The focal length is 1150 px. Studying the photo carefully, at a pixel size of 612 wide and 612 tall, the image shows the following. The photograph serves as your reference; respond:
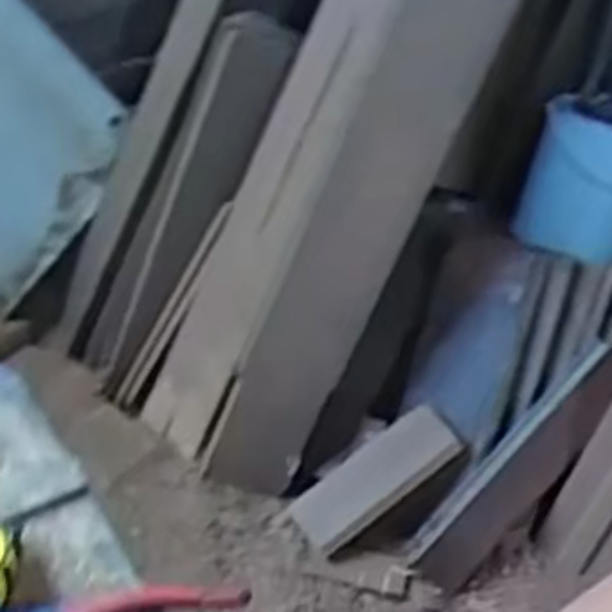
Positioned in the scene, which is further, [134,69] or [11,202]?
[134,69]

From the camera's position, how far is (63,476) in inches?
31.45

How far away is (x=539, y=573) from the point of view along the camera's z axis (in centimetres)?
143.3

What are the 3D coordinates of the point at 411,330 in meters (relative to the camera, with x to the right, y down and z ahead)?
(0.135, 0.032, 1.488)

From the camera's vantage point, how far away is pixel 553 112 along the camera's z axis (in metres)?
1.535

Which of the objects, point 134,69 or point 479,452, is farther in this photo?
point 134,69

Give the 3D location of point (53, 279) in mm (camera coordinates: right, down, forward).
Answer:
(-353, -35, 1615)

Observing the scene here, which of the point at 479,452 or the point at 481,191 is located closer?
the point at 479,452

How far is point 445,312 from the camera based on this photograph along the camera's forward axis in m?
1.480

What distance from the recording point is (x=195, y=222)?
5.564ft

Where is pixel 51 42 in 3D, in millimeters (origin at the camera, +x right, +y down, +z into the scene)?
(-296, -303, 1376)

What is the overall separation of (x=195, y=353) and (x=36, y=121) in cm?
36.6

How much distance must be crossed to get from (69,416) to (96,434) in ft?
0.135

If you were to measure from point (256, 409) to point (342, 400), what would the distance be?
228 mm

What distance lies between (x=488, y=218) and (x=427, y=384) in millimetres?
271

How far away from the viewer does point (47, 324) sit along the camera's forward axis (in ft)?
5.422

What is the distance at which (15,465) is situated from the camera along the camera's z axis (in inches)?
31.32

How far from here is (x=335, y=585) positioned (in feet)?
4.528

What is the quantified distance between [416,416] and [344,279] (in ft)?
0.896

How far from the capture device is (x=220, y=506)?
1.440m

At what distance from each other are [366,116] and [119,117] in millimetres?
319
